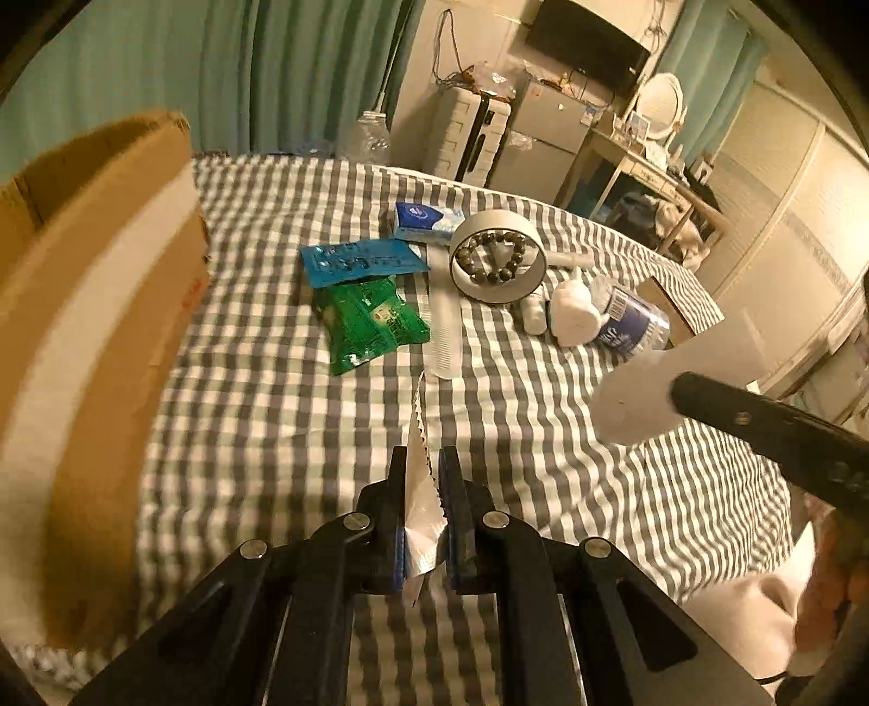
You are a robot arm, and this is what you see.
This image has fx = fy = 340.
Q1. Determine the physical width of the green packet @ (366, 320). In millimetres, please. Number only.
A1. 62

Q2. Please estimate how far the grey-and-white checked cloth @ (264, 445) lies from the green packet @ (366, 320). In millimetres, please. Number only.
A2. 107

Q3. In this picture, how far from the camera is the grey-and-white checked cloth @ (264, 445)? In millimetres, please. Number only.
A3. 181

